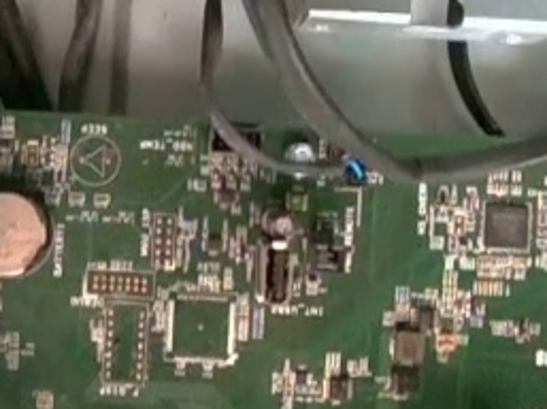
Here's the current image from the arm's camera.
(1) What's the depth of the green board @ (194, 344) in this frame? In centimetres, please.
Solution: about 20.8 centimetres
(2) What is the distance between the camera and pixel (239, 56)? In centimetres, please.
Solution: about 22.4 centimetres
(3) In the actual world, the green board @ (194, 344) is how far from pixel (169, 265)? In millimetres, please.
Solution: about 20 millimetres
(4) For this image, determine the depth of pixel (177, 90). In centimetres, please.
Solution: about 22.2 centimetres
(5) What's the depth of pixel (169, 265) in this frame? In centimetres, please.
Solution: about 20.7 centimetres
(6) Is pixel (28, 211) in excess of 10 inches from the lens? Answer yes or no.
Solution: no
